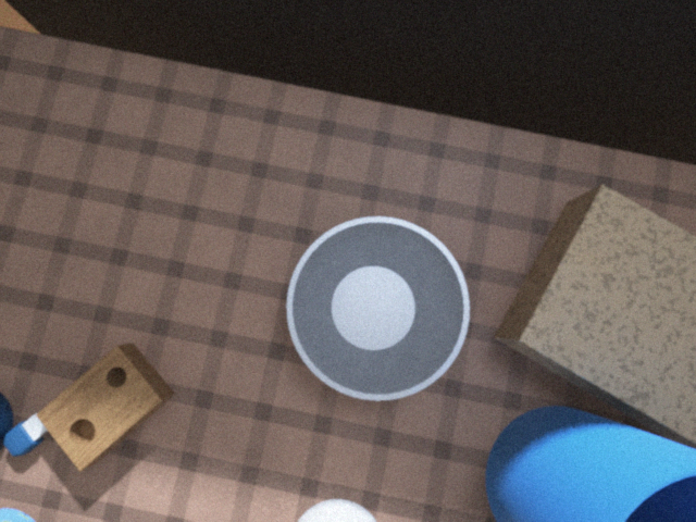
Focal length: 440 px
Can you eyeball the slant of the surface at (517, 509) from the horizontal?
88°
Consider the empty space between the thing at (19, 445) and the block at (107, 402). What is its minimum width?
0.9 centimetres
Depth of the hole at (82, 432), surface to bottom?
1.4 centimetres
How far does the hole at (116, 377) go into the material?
2.6 centimetres
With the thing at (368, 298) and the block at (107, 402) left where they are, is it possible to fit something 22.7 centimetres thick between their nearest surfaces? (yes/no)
no
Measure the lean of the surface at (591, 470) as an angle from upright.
1°
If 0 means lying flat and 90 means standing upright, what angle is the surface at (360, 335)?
0°
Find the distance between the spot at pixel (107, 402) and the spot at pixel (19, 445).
8.2 centimetres
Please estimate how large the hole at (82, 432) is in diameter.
2.0 centimetres
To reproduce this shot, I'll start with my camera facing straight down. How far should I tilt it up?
7°
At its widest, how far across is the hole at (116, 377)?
1.6 centimetres
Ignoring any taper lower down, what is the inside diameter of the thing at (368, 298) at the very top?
12.3 centimetres
